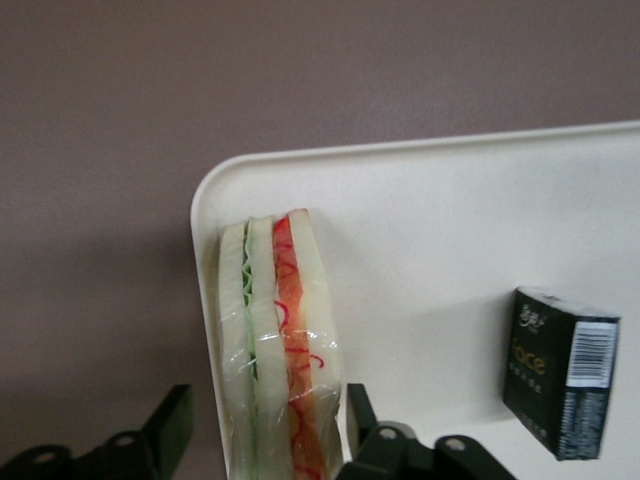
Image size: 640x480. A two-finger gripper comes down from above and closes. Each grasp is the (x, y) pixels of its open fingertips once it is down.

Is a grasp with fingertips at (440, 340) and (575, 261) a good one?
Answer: No

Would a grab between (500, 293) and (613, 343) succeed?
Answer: Yes

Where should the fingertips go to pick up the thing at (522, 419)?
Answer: [[517, 437], [578, 286]]

